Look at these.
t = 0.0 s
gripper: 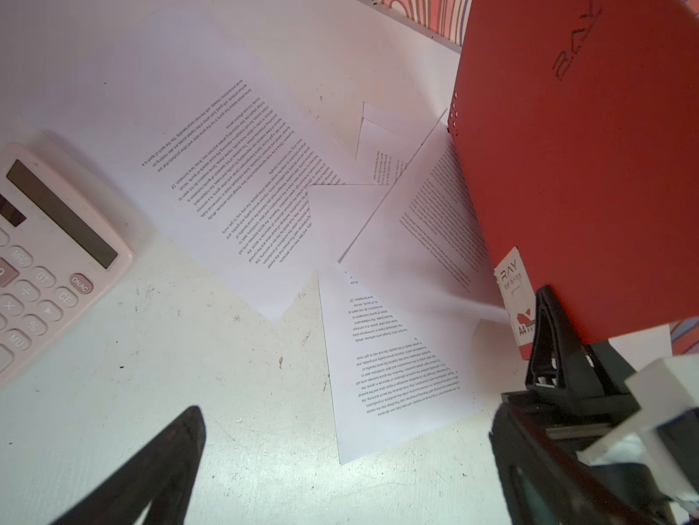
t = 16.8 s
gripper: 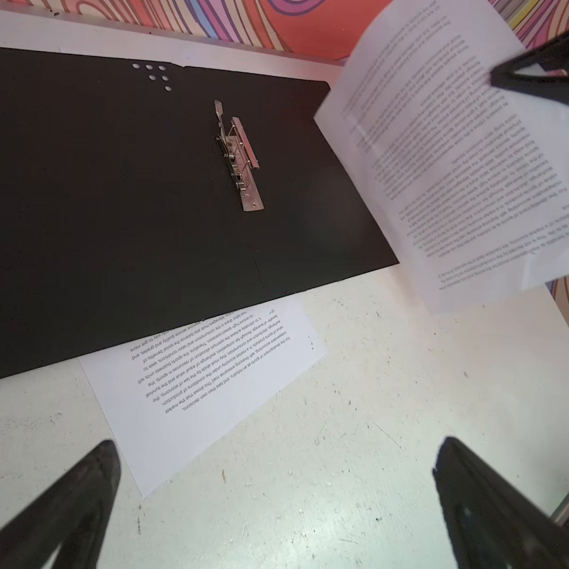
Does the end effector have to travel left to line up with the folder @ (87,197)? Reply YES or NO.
YES
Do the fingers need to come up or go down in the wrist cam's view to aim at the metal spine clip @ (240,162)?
Up, in its own frame.
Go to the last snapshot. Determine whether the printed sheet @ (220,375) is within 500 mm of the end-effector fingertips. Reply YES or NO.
YES
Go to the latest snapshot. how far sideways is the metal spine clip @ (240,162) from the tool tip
Looks like 37 mm left.
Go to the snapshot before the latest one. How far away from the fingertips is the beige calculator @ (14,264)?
Roughly 290 mm.
